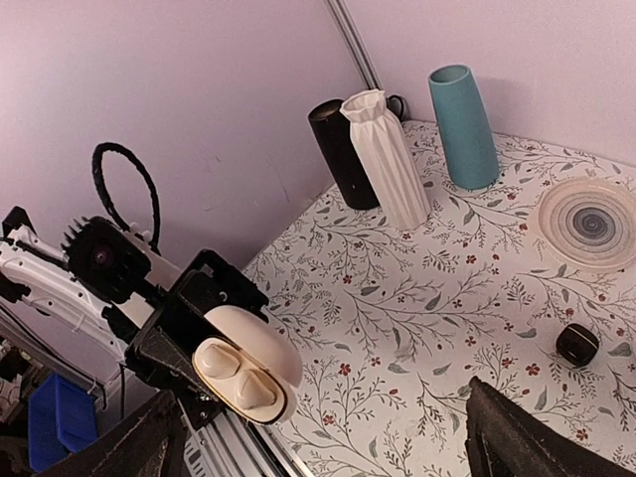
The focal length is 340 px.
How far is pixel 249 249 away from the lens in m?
0.801

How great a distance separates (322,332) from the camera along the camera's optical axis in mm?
518

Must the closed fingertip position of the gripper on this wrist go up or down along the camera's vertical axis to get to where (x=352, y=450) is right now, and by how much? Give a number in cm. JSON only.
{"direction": "down", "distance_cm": 21.6}

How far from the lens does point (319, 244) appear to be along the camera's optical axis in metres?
0.664

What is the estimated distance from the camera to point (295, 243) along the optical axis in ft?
2.295

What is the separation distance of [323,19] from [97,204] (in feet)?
2.131

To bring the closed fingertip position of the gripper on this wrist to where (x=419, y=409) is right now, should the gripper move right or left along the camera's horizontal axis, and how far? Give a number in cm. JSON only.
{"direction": "right", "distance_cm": 12.2}

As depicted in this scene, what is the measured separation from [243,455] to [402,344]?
0.284m

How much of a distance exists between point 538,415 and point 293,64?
2.576ft

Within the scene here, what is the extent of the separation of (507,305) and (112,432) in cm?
45.8

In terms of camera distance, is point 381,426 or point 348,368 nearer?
point 381,426

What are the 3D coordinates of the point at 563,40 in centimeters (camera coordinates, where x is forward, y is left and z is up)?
(38.5, -39.6, 31.9)

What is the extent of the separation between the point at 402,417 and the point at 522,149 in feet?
1.770

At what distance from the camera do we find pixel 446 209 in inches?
22.59

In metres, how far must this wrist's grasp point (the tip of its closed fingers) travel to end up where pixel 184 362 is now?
0.105

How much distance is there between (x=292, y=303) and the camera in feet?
1.932

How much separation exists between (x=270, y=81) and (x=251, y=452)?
70.6 cm

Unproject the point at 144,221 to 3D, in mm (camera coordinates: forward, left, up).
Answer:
(628, 356, 32)

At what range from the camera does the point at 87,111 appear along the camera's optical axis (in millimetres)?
494

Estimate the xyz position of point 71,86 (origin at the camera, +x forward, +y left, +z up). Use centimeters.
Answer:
(45.8, 45.0, 27.1)

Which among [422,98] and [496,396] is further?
[422,98]

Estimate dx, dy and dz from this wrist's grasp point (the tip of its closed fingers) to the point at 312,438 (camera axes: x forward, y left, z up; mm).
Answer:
(307, 11, -219)

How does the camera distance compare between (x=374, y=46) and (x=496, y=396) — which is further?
(x=374, y=46)

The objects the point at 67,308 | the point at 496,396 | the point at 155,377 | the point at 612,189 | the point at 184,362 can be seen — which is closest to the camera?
the point at 496,396

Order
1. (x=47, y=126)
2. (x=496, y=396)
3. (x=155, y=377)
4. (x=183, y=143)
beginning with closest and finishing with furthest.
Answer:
(x=496, y=396)
(x=155, y=377)
(x=47, y=126)
(x=183, y=143)

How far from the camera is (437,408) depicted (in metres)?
0.359

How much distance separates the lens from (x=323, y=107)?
56.9cm
